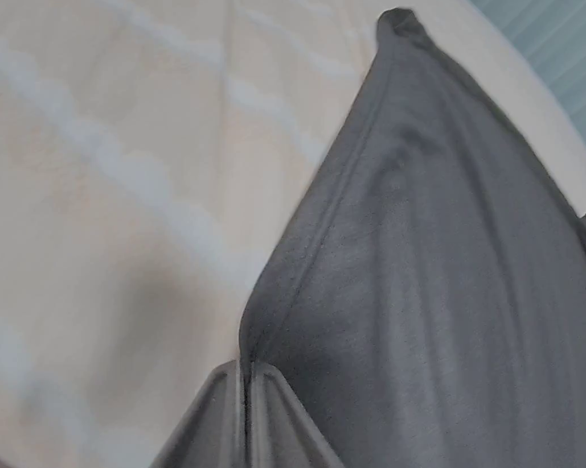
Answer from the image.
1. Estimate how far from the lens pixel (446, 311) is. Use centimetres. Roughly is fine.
15 centimetres, roughly.
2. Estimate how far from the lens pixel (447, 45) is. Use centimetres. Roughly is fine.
35 centimetres, roughly.
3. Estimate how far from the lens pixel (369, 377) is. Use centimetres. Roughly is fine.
12 centimetres, roughly.
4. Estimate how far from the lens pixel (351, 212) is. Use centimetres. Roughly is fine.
13 centimetres, roughly.
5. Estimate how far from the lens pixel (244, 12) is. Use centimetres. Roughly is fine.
17 centimetres, roughly.
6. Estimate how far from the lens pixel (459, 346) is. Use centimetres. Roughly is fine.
15 centimetres, roughly.
